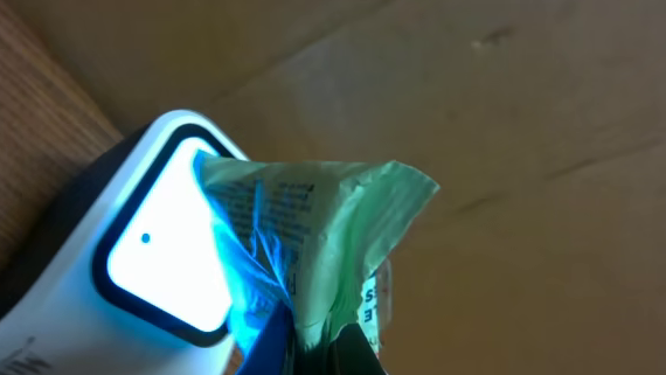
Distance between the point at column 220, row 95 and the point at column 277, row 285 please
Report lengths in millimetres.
The distance is about 176 millimetres.
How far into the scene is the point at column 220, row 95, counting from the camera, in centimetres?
Estimated at 24.0 centimetres.
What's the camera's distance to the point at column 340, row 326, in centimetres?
7.9 centimetres or so.
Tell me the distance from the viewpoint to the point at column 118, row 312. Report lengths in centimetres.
The point at column 118, row 312 sits about 13.2 centimetres away.
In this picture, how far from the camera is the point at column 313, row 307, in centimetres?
About 7.9 centimetres.
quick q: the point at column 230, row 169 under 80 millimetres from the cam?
No.
